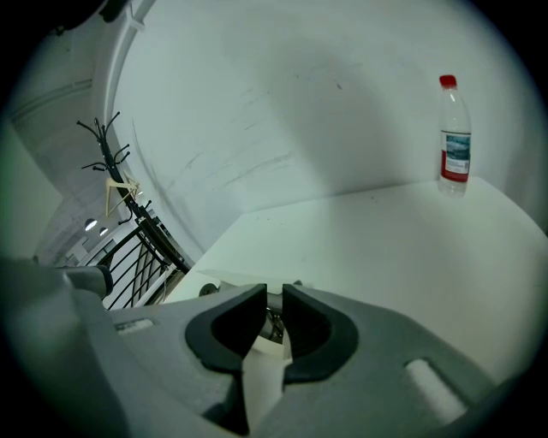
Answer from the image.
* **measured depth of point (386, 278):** 12 cm
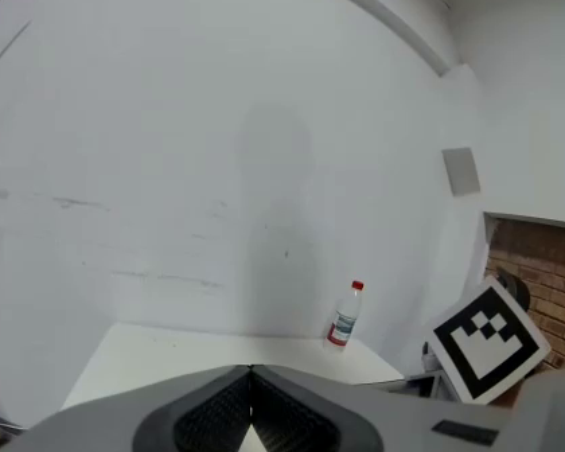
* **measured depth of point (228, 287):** 51 cm
